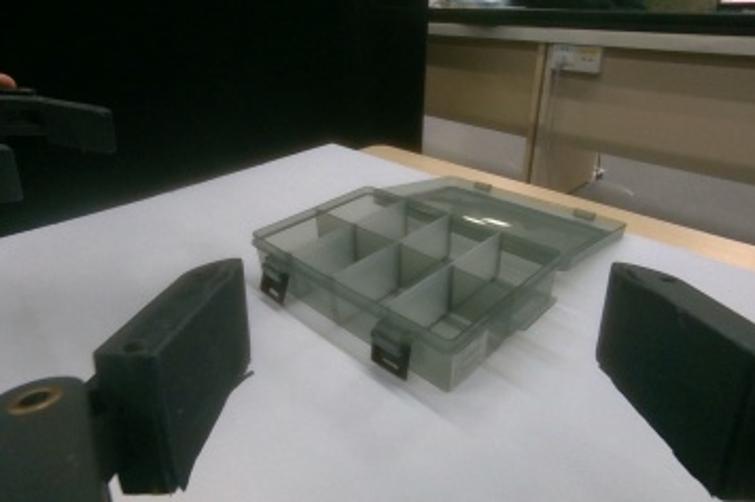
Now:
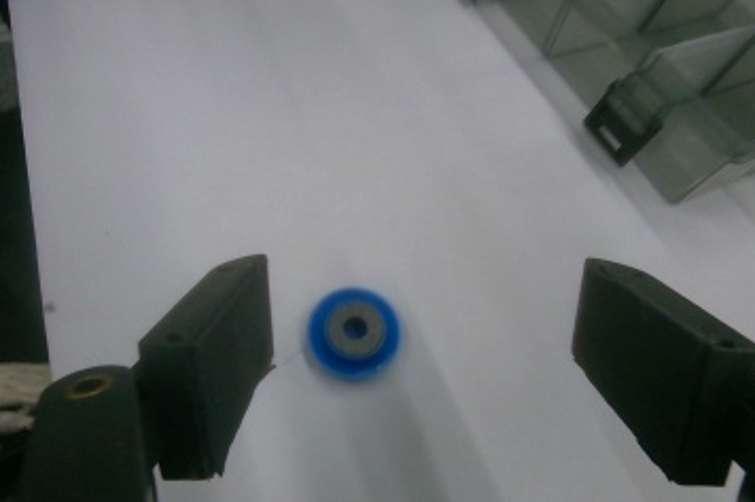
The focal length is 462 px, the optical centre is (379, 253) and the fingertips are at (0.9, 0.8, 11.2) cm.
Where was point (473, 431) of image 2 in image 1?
out of view
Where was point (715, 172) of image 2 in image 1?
[451, 363]
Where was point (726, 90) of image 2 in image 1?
[464, 301]
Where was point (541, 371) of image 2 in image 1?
out of view
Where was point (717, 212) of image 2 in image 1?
[483, 384]
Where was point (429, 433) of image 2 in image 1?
out of view
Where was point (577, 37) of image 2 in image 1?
[347, 309]
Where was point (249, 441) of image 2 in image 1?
out of view
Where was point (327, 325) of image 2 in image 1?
out of view
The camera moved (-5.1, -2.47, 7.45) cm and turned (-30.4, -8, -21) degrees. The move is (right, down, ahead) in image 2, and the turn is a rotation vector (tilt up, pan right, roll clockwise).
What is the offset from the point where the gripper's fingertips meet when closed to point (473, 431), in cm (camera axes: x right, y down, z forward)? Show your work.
Match in image 1: out of view, so can't triangulate
Depth by eye ≈ 14.2 cm
Right of the camera = (x - centre x) · depth / focal length = (473 - 379) · 14.2 / 462 = 2.9 cm
Down from the camera = (y - centre y) · depth / focal length = (431 - 253) · 14.2 / 462 = 5.5 cm
Offset = (right, down, depth) - fingertips = (2.9, 5.5, 14.2) - (0.9, 0.8, 11.2) = (2.0, 4.7, 3.0) cm
Would closing now pinch that exact spot? no
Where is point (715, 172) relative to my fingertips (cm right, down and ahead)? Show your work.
Match in image 1: (451, 363)
Lens distortion: small
Corrected for the turn = (451, 363) rotated by (30.4, 8, 21) degrees = (519, 149)
Parallax in x = 519 - 715 = -196 px
Pixels from centre = 519 - 379 = 140 px
Depth = (focal length · move right - pixels from centre · move ahead) / parallax = (462 · (-5.1) - 140 · 7.45) / (-196) = (-2356.2 - 1043) / (-196) = -3399.2 / (-196) = 17.3 cm
Right of the camera = (x - centre x) · depth / focal length = (715 - 379) · 17.3 / 462 = 12.6 cm
Down from the camera = (y - centre y) · depth / focal length = (172 - 253) · 17.3 / 462 = -3.0 cm
Offset = (right, down, depth) - fingertips = (12.6, -3.0, 17.3) - (0.9, 0.8, 11.2) = (11.7, -3.8, 6.1) cm
Would closing now pinch that exact spot? no
